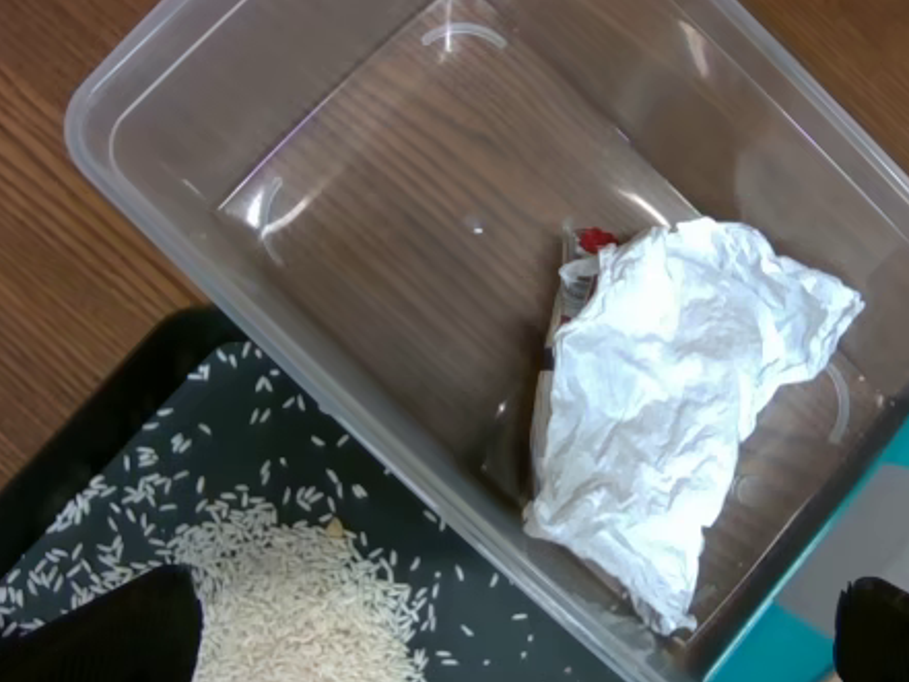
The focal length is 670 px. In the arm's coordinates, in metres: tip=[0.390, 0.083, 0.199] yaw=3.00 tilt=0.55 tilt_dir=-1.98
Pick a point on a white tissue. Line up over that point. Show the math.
White tissue: at (710, 324)
Where the gripper would land: (458, 502)
Error right in the picture ≈ 0.105 m
Error up in the picture ≈ 0.065 m
Picture right, in the arm's axes = (cos(yaw), sin(yaw)) = (cos(3.00), sin(3.00)) = (-0.990, 0.141)
Picture up, in the arm's axes = (-sin(yaw), cos(yaw)) = (-0.141, -0.990)
Move = error right · picture right + error up · picture up = 0.105 · (-0.990, 0.141) + 0.065 · (-0.141, -0.990) = (-0.113, -0.050) m
Target = tip + move = (0.390, 0.083) + (-0.113, -0.050) = (0.277, 0.033) m
Distance to move = √((-0.113)² + (-0.050)²) = 0.124 m
Lined up to begin with (within 0.02 m)? 0.124 ≥ 0.02, so no
